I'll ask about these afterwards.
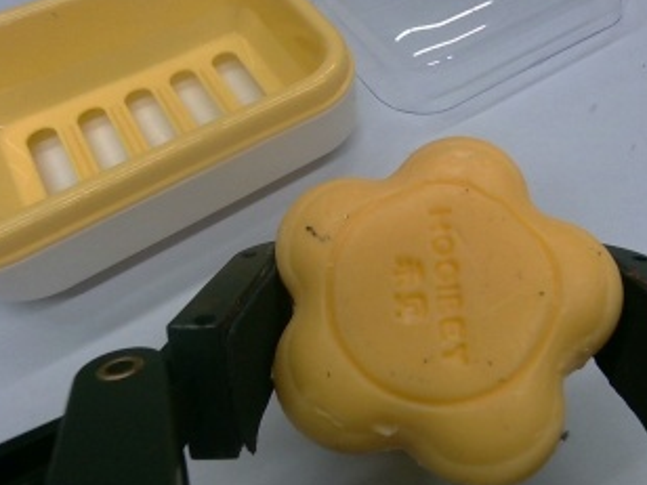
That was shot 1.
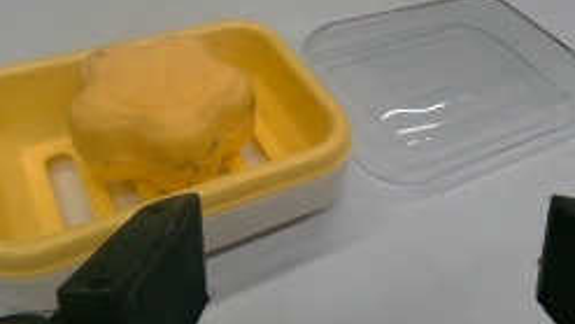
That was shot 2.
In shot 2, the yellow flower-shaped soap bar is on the left.
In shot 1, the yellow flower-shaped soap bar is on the right.
